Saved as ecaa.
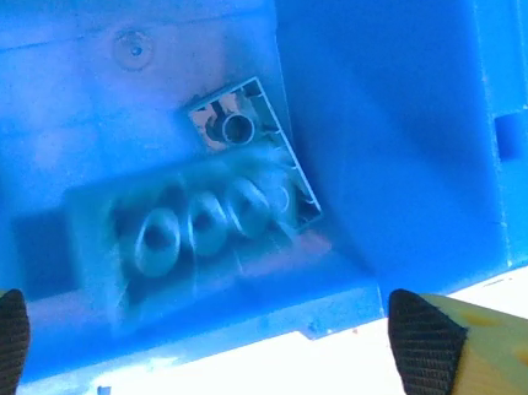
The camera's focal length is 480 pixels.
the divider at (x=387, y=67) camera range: 14 centimetres
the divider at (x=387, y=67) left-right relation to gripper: right
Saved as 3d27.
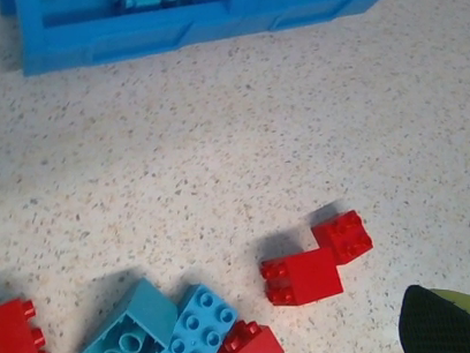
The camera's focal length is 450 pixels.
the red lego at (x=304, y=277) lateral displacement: 8 centimetres right
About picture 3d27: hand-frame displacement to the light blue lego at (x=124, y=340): 3 centimetres left / 14 centimetres down / 11 centimetres forward
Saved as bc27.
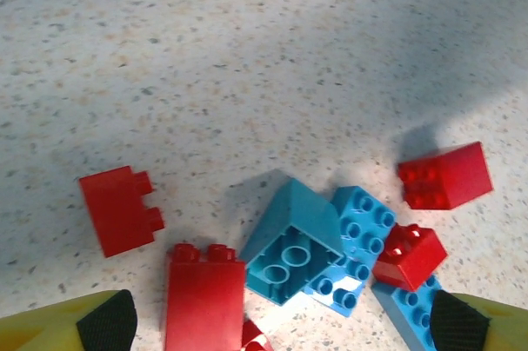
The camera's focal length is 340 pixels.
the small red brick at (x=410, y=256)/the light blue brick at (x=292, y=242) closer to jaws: the light blue brick
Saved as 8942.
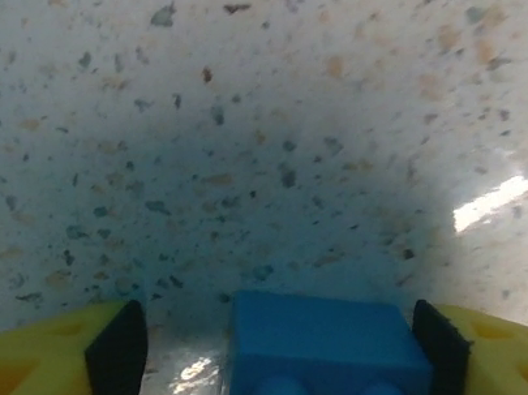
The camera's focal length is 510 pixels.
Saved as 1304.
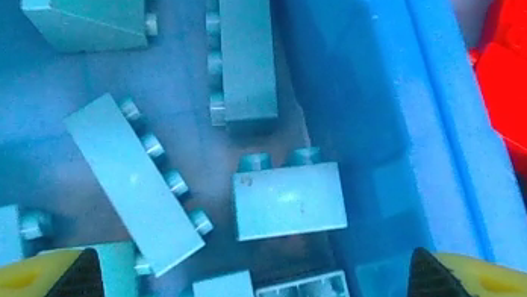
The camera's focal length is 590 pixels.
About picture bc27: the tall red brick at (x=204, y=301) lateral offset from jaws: 3 centimetres left
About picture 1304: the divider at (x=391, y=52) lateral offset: 3 centimetres right
